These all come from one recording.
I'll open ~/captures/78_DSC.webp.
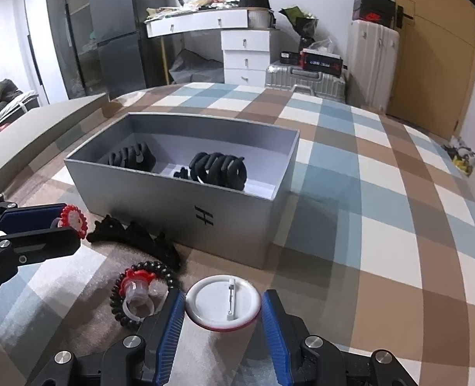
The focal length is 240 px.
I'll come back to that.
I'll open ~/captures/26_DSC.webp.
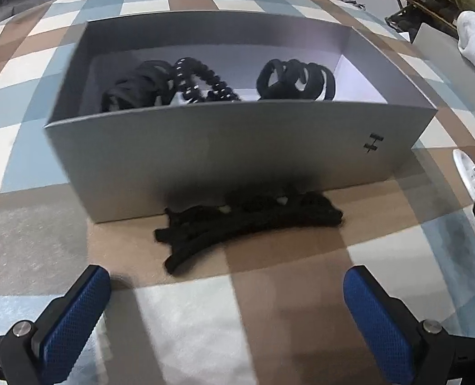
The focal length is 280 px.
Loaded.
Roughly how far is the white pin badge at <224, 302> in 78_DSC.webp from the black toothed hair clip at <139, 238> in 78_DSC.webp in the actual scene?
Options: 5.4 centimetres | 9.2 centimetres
9.2 centimetres

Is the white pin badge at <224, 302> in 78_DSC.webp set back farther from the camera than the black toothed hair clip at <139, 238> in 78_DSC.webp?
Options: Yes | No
No

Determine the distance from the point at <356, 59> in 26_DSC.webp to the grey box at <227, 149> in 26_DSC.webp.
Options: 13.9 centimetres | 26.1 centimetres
13.9 centimetres

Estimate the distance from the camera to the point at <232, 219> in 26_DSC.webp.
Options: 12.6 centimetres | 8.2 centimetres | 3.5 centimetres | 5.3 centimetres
12.6 centimetres

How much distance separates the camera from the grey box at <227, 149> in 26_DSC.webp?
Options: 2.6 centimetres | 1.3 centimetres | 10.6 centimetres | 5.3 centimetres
10.6 centimetres

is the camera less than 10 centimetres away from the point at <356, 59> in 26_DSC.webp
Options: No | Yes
No

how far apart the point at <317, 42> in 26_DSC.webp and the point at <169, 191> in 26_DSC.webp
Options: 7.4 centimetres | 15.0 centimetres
15.0 centimetres

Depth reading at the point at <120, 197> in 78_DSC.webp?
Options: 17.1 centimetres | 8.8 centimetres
17.1 centimetres

